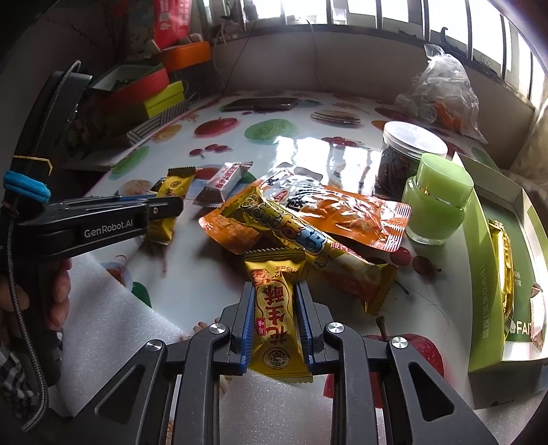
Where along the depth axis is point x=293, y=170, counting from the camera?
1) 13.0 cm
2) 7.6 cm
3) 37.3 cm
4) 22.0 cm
4
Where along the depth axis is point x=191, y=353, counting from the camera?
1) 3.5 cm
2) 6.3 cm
2
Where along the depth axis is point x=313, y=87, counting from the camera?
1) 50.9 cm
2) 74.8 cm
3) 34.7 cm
1
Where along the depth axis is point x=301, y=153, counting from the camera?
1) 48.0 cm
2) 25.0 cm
2
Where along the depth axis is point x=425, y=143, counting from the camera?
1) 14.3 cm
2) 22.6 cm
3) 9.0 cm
1
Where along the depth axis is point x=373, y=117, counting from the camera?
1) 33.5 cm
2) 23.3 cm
1
